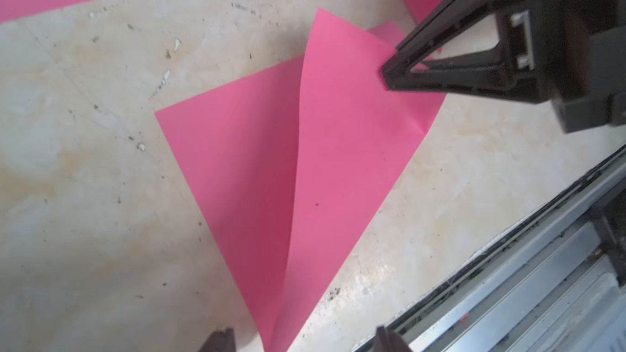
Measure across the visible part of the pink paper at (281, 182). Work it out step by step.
Real span: about 14.1 cm
Opposite edges: (165, 108), (361, 233)
Span in pixels = sqrt((361 - 165)^2 + (233 - 108)^2) = 232 px
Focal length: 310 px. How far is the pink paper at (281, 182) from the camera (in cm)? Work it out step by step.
Distance from the camera = focal length * real span / span in pixels = 310 * 14.1 / 232 = 18.8 cm
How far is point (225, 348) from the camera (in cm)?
8.4
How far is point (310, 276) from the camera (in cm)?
18.6
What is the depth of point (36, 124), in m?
0.158
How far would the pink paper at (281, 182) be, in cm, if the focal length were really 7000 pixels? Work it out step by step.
Distance from the camera = focal length * real span / span in pixels = 7000 * 14.1 / 232 = 425.4 cm
